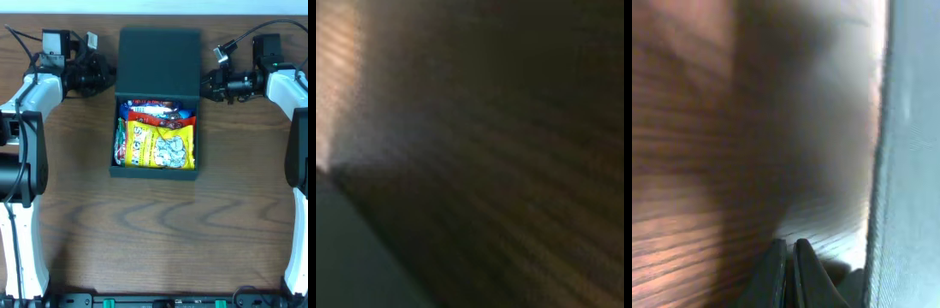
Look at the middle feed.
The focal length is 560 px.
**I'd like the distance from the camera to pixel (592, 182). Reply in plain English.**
Pixel (592, 182) has a depth from the camera of 13.2 centimeters.

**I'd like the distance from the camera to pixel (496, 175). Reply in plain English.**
Pixel (496, 175) has a depth from the camera of 15.9 centimeters.

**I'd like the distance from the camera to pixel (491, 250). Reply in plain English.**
Pixel (491, 250) has a depth from the camera of 16.2 centimeters.

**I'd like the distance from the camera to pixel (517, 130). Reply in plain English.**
Pixel (517, 130) has a depth from the camera of 15.2 centimeters.

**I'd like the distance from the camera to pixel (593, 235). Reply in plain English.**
Pixel (593, 235) has a depth from the camera of 13.2 centimeters.

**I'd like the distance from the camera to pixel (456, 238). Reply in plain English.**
Pixel (456, 238) has a depth from the camera of 17.5 centimeters.

